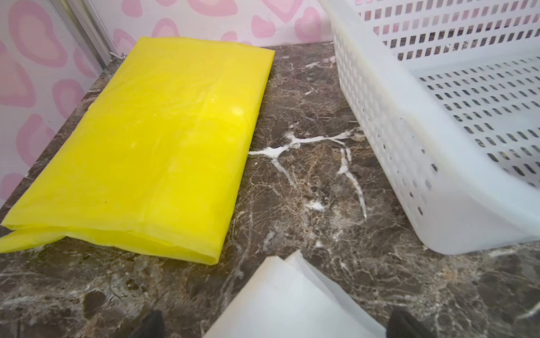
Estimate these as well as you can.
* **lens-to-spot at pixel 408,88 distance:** 0.104 meters
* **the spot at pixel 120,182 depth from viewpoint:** 0.187 meters
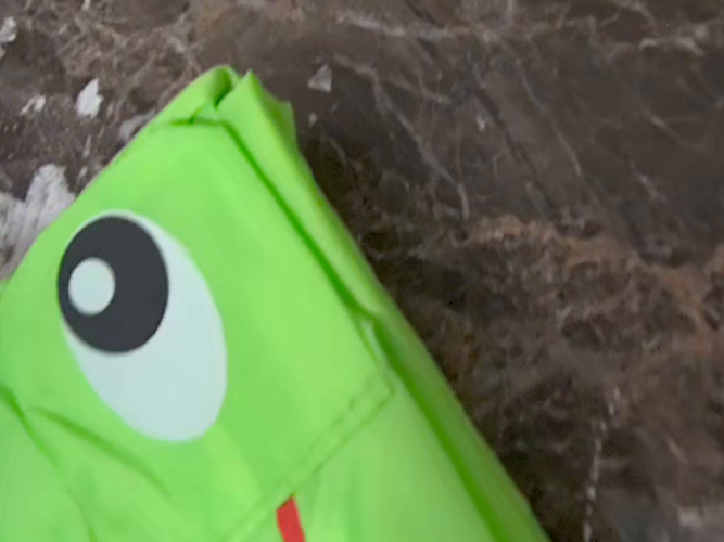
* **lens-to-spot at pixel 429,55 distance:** 0.175 meters
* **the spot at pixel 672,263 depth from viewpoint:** 0.151 meters
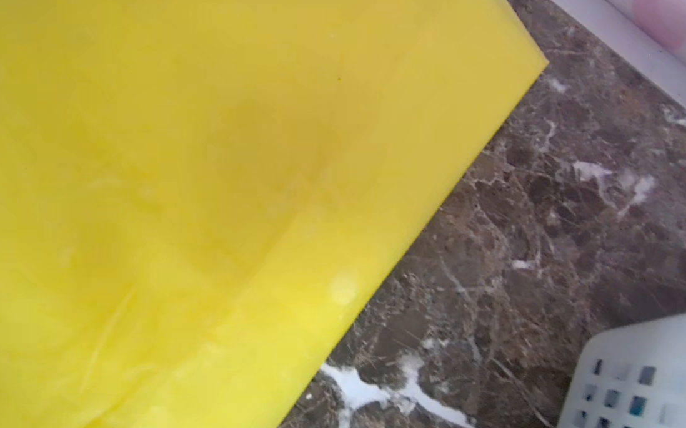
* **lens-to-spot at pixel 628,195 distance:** 0.227 meters
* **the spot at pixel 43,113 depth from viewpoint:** 0.130 meters
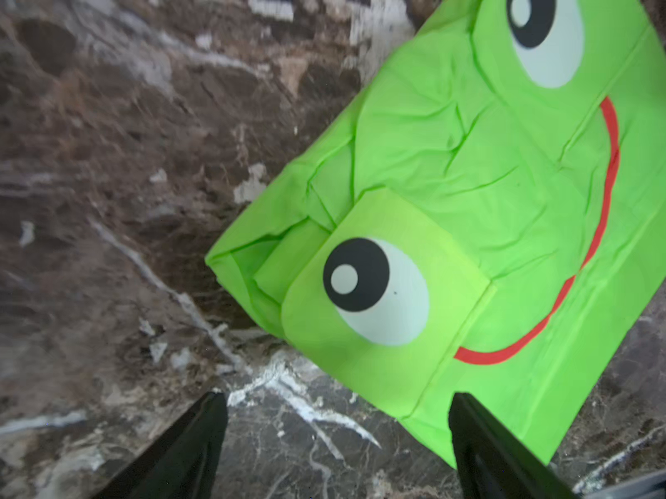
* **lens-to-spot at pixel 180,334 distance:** 0.121 meters
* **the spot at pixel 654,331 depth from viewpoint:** 0.217 meters
